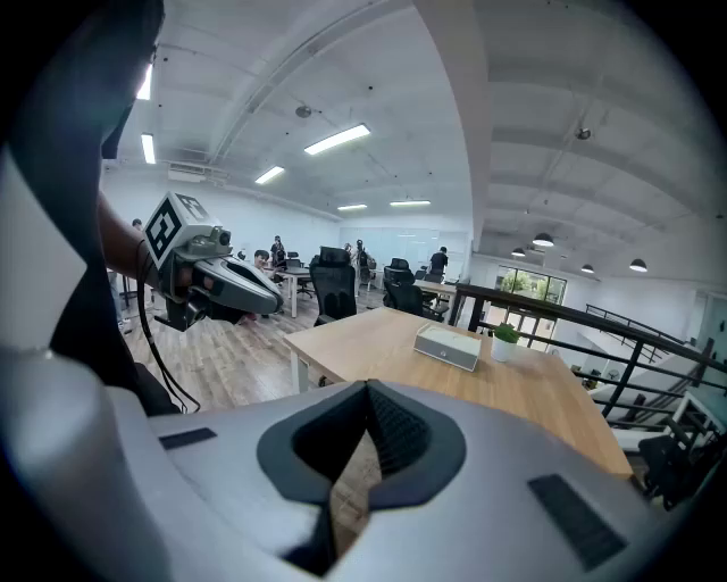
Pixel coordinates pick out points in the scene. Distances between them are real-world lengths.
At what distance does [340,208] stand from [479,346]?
660.1 cm

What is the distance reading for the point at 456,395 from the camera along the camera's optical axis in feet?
1.402

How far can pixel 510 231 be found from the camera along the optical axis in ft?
15.217

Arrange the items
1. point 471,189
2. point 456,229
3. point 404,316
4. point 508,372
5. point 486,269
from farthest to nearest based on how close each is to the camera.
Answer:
point 486,269 > point 456,229 > point 471,189 > point 404,316 > point 508,372

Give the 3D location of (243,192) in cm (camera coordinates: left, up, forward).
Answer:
(354.3, 303.7, 389.8)

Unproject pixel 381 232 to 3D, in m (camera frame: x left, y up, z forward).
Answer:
(-0.544, 2.253, 5.732)

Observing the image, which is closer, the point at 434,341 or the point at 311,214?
the point at 434,341

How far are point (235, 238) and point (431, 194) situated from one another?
589.0 centimetres

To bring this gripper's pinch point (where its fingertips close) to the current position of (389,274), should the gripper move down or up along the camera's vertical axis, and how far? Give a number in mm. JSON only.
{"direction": "up", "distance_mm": 290}

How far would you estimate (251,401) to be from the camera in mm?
1082

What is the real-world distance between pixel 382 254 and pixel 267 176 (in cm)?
410.7

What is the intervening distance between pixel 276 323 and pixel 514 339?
2.848 m

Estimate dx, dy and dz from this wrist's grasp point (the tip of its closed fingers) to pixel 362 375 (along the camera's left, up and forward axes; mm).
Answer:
(1, -185, 384)

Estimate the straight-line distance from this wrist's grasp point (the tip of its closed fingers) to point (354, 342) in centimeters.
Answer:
60.1

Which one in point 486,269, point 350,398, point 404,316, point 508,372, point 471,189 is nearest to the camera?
point 350,398

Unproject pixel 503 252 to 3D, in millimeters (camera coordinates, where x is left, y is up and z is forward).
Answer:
(-4897, 1564, 4995)

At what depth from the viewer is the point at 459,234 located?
462.0 cm

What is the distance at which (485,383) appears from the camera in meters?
0.472

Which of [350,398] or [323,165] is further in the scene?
[323,165]

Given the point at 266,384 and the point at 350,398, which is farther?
the point at 266,384

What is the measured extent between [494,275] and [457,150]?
439.5cm

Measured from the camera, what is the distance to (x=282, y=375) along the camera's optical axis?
1.461 m

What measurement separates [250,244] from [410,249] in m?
4.924

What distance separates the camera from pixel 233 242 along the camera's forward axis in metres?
4.002

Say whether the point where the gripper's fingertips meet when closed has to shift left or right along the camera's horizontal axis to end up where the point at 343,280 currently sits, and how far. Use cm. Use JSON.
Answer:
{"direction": "left", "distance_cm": 21.0}

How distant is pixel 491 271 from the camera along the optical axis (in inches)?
207.97

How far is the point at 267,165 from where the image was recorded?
11.433ft
